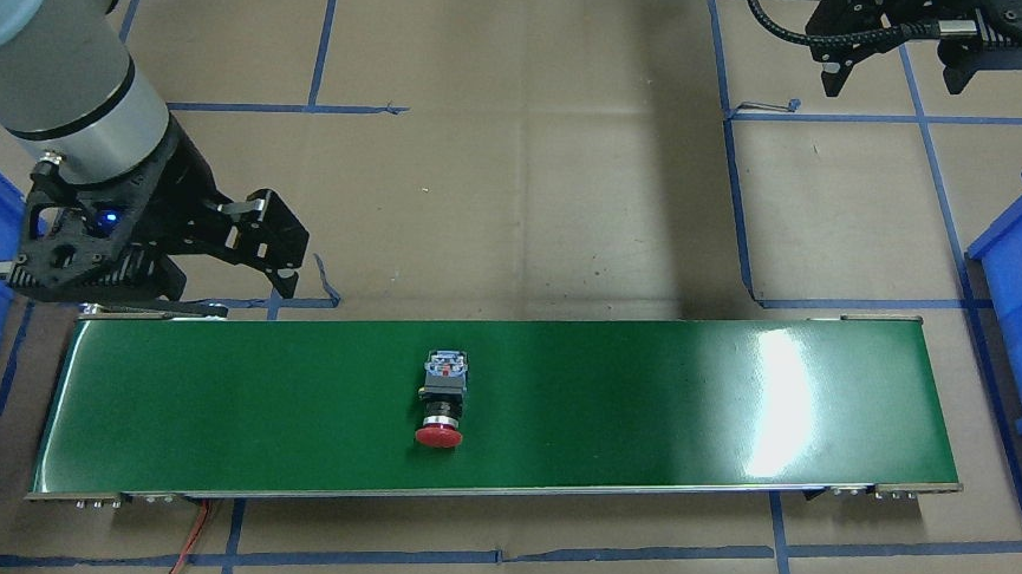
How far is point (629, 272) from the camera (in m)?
0.876
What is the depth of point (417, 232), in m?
0.892
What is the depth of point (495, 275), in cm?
86.8
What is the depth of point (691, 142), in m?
0.958
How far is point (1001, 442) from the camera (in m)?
0.805
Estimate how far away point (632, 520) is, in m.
0.753
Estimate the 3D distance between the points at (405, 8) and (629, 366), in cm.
55.2
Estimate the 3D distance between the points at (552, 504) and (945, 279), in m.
0.485
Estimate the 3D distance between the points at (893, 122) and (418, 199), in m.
0.568
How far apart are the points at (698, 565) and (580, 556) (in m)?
0.107
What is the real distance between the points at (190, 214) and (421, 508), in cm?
37.0
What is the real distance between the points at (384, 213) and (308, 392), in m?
0.229
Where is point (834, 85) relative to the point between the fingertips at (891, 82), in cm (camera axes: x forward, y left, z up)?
-2.0, 4.7, -0.5
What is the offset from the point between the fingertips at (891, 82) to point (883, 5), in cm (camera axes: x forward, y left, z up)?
-8.8, 3.8, 3.7
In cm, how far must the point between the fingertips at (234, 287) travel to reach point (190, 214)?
12.8
